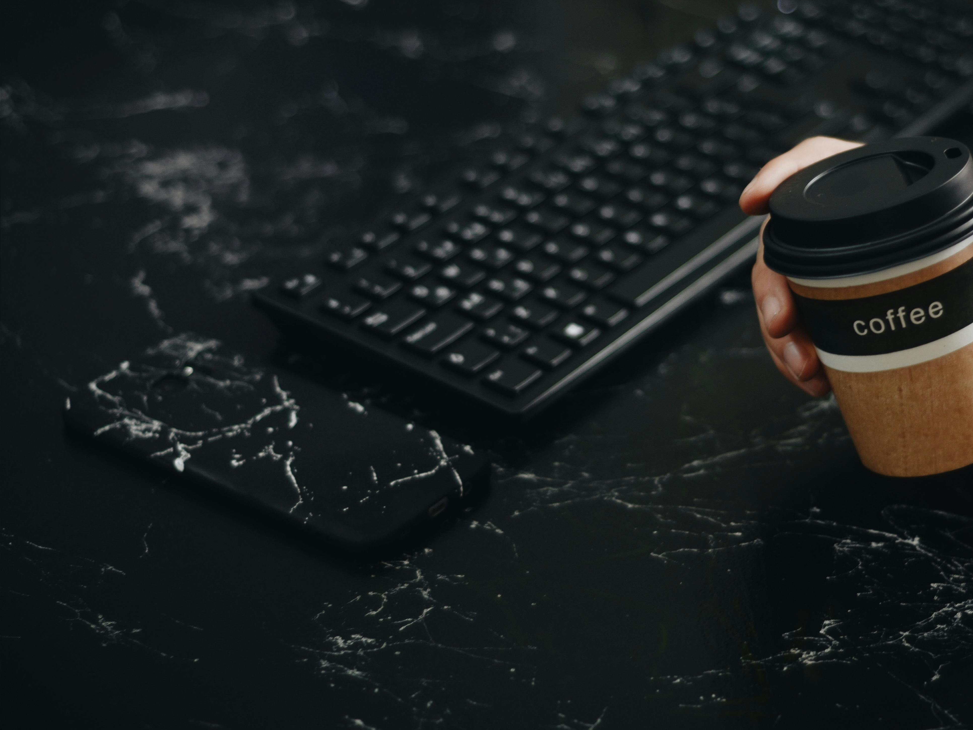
The photo places the disposable coffee cup at 903,299 at a depth of 56.4cm.
The photo places the smartphone at 277,442 at a depth of 63.7cm.
The photo places the black plastic lid at 878,208 at a depth of 54.9cm.
The photo places the black computer keyboard at 635,192 at a depth of 76.5cm.
The photo places the spot at pixel 373,244 at a depth of 73.2cm.
